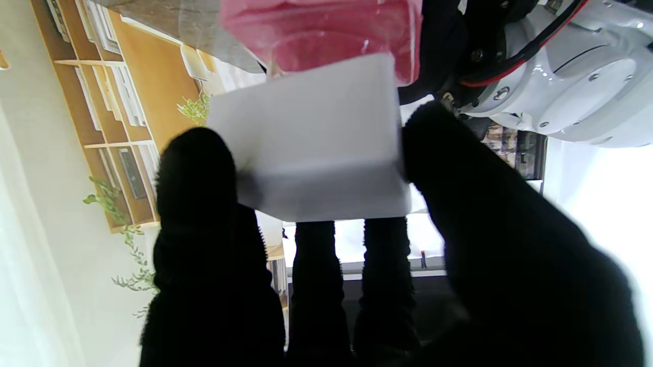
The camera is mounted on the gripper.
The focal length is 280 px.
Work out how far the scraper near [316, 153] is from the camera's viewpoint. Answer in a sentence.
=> The scraper near [316, 153] has a depth from the camera of 7.9 cm.
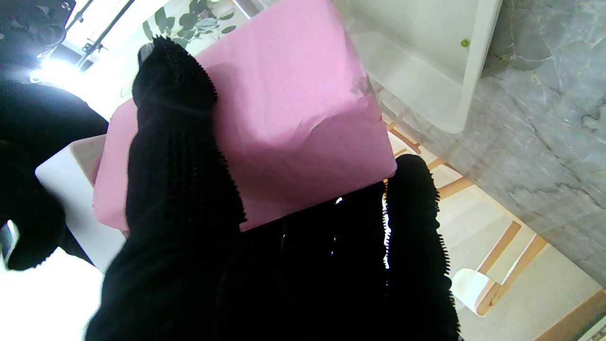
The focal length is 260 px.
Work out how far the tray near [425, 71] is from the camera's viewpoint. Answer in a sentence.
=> The tray near [425, 71] has a depth from the camera of 26.2 cm.
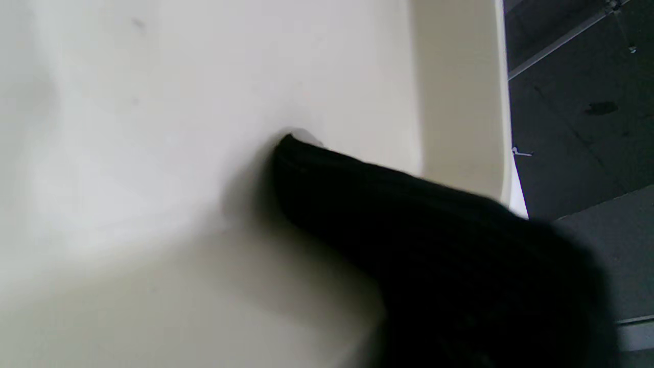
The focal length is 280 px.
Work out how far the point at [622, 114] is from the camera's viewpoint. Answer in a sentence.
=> The point at [622, 114] has a depth from the camera of 191.8 cm.
